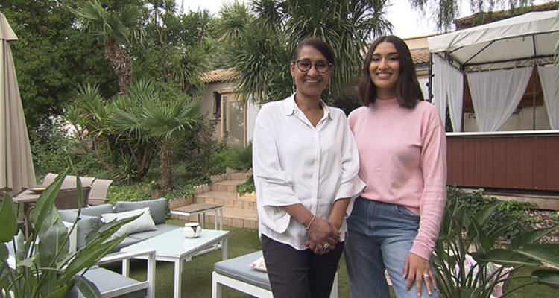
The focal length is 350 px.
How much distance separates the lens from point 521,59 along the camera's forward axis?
821cm

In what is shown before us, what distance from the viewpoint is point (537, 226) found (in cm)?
503

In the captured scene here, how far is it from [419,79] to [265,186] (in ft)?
28.2

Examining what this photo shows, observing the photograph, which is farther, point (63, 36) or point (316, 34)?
point (63, 36)

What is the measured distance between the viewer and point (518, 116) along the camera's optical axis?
28.6 ft

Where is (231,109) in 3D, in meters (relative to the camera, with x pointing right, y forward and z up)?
(-1.63, 12.01, 1.35)

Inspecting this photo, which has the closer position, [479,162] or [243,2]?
[479,162]

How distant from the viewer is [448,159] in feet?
22.8

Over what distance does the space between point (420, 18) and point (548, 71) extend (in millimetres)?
4727

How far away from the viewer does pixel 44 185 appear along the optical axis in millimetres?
6965

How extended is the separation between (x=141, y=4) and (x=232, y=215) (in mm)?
8630

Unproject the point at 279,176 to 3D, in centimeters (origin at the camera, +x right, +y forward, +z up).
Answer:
(0, 145, -11)

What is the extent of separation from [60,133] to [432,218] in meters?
12.4

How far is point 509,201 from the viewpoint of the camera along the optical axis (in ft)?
18.6

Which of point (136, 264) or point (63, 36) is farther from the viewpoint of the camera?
point (63, 36)

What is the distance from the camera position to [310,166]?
150 cm

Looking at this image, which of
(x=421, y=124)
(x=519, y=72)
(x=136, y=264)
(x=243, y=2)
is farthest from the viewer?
(x=243, y=2)

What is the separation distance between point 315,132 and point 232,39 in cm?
928

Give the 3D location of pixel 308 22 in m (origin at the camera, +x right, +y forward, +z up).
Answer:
(0.61, 7.31, 2.61)

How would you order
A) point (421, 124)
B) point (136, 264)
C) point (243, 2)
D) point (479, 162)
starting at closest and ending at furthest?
1. point (421, 124)
2. point (136, 264)
3. point (479, 162)
4. point (243, 2)

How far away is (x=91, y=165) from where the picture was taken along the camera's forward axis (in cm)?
1077

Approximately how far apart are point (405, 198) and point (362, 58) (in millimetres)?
6283

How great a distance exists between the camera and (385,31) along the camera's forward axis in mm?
7684
